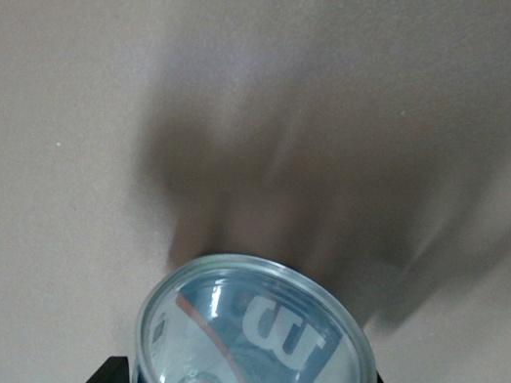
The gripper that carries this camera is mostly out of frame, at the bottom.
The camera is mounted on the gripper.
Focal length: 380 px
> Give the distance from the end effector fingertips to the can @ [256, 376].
About 13 mm from the can @ [256, 376].
